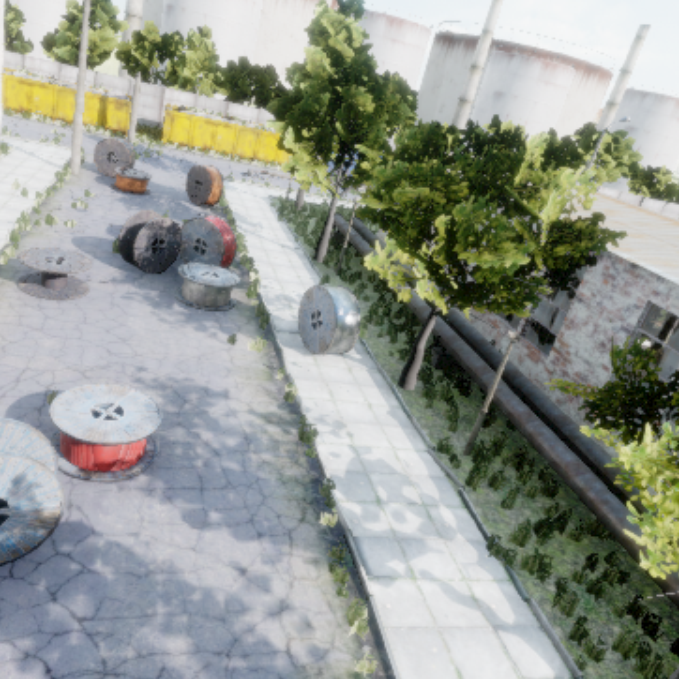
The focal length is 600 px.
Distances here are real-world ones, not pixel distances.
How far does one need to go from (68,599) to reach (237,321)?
1148 centimetres

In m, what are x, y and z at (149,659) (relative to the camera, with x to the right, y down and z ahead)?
(-2.61, 4.35, 8.01)

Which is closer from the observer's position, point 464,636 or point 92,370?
point 464,636

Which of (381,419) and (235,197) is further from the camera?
(235,197)

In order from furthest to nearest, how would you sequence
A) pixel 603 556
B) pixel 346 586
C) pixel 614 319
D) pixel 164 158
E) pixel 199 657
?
pixel 164 158
pixel 614 319
pixel 603 556
pixel 346 586
pixel 199 657

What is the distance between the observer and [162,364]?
603 inches

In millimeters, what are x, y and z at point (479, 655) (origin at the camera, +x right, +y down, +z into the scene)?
(2167, 4989, 9683)

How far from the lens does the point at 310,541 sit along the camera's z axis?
10946mm

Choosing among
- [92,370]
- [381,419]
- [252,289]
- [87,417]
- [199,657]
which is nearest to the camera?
[199,657]

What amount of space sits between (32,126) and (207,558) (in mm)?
40970

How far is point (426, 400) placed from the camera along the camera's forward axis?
1744 centimetres

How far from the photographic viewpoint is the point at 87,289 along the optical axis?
1822 cm

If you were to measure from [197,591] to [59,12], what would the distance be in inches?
3318

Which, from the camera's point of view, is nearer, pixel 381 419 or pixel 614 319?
pixel 381 419

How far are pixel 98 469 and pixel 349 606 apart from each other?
518 cm

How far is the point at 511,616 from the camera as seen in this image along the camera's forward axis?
10.7 m

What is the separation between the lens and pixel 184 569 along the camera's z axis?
956 cm

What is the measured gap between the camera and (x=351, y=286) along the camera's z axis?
25519mm

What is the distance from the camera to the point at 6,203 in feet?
78.8

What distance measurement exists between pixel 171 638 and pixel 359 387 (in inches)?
379

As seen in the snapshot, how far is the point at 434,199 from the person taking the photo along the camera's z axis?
1376cm

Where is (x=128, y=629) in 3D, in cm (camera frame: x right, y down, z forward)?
(-301, 411, 832)

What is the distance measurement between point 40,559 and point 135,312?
9.91 metres
